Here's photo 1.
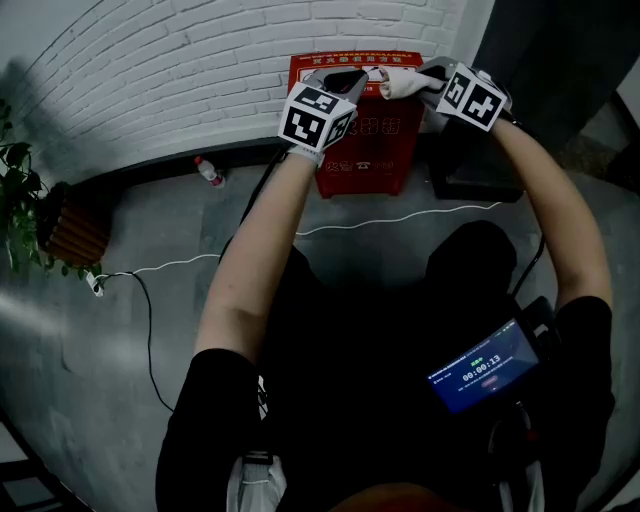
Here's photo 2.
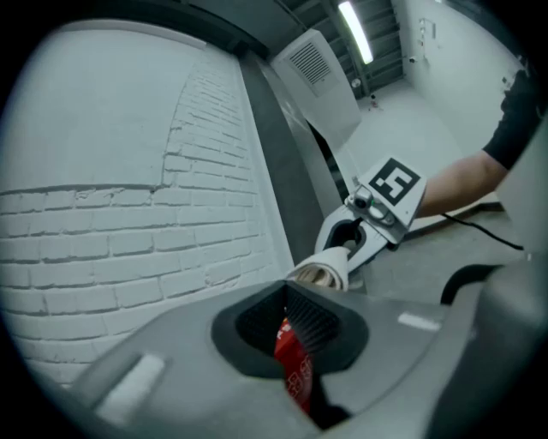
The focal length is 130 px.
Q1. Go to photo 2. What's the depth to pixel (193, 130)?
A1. 426 mm

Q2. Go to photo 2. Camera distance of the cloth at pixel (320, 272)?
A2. 128 mm

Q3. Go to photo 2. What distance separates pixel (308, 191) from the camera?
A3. 499 mm

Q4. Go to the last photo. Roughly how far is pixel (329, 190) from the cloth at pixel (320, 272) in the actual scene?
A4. 574 mm

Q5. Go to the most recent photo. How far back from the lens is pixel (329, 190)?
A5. 623 mm

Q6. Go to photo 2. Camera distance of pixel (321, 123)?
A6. 2166 mm

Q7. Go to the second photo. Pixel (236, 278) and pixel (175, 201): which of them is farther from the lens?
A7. pixel (236, 278)

